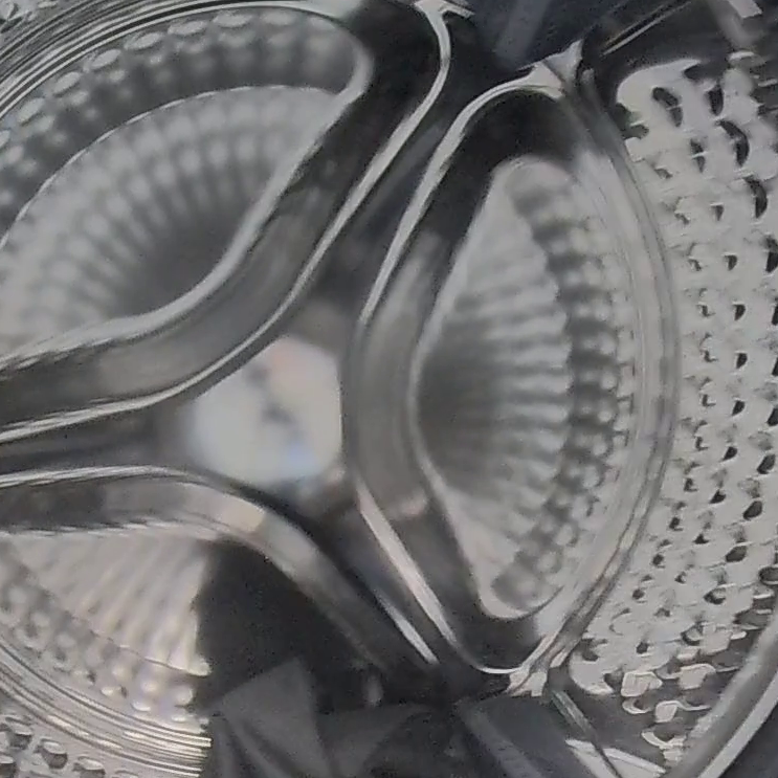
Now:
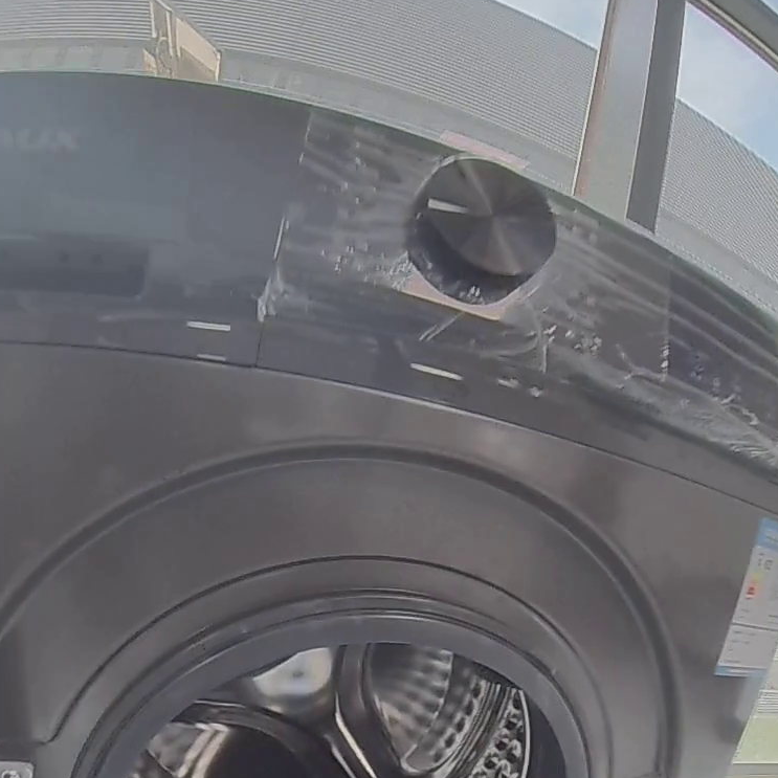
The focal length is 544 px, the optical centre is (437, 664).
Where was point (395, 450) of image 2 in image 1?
out of view
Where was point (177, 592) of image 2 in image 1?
out of view
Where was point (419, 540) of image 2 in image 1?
out of view
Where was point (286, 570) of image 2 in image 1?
out of view
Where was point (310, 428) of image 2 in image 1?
out of view
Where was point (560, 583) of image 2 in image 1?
out of view
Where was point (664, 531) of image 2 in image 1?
out of view
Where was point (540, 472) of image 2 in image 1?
out of view
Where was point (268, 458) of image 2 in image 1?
out of view
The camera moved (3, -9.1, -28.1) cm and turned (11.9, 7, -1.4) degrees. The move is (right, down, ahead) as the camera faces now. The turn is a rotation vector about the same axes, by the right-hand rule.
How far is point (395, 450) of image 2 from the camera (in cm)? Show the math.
Match in image 1: out of view, so can't triangulate
Depth ≈ 22.4 cm
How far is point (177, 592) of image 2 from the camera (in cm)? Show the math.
Match in image 1: out of view, so can't triangulate
Depth ≈ 22.0 cm
